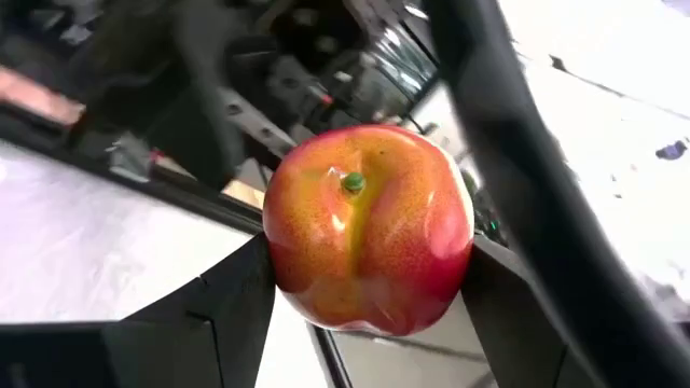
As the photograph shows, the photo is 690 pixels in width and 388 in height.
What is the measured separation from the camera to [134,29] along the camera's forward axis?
4.62 inches

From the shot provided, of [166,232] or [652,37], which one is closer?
[166,232]

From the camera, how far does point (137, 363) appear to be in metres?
0.041

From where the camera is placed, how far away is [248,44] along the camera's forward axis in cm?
16.9

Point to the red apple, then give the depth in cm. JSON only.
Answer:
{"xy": [369, 229], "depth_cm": 8.9}

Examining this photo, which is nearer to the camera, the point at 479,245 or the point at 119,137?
the point at 479,245

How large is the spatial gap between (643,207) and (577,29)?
5.728 feet

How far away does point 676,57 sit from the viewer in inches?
94.08

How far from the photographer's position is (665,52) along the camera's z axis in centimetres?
239.5

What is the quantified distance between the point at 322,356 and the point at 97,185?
40.1 cm

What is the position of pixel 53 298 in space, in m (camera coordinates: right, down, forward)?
(-0.270, 0.098, 0.323)

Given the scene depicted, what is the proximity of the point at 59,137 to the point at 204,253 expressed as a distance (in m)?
0.252

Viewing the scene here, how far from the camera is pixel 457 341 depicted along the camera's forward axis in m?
2.892

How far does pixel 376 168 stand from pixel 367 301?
0.035 meters

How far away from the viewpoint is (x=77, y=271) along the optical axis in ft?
1.180

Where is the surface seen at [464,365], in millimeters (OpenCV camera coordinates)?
(961, 1369, 2753)

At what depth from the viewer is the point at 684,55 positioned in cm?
234.8

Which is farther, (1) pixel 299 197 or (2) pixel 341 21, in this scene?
(2) pixel 341 21
